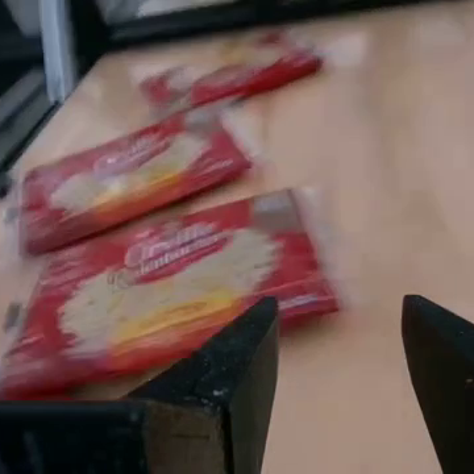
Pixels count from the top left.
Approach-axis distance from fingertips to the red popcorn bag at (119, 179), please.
20.9 centimetres
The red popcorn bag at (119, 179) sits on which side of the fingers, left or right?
left
